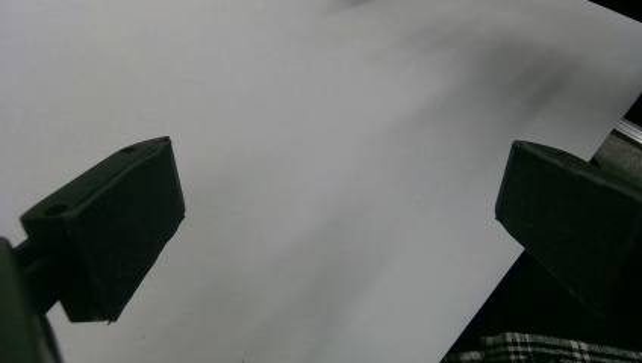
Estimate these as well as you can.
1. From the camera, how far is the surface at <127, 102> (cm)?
23.4
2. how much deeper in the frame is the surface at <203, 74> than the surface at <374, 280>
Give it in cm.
8.2
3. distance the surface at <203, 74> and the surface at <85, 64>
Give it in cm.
8.9
